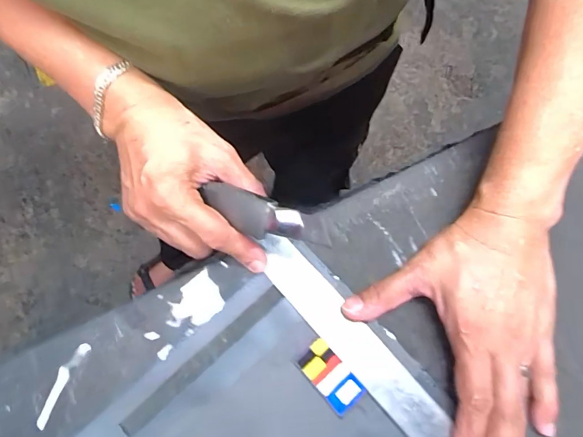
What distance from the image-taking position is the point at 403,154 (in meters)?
1.280

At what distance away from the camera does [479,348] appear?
261mm

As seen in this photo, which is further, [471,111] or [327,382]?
[471,111]

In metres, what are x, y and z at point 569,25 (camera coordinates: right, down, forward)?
(0.163, -0.114, 0.233)

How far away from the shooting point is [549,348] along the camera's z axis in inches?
10.87

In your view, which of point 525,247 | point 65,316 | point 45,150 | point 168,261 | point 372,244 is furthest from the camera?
point 45,150

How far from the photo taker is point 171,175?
0.271 meters

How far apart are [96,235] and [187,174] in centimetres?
110.0

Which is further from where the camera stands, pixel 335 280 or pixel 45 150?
pixel 45 150

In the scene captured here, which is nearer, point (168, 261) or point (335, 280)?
point (335, 280)

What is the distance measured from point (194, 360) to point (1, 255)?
125.8 cm

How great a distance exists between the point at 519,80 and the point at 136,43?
0.253 meters

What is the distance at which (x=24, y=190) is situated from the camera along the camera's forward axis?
1.266 m

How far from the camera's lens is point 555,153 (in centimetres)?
25.7

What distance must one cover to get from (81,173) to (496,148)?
131.4 centimetres

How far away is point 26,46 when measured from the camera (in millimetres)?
276

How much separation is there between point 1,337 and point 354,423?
1275 mm

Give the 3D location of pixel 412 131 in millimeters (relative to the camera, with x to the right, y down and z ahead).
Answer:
(407, -294, 1335)

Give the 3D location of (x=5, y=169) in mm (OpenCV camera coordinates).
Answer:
(-921, -157, 1285)

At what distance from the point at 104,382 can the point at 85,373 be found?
0.015 meters

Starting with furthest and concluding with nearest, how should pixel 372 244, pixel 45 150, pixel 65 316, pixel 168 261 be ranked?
pixel 45 150, pixel 65 316, pixel 168 261, pixel 372 244

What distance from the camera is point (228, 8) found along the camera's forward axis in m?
0.241

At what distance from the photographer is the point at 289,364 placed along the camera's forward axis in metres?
0.286
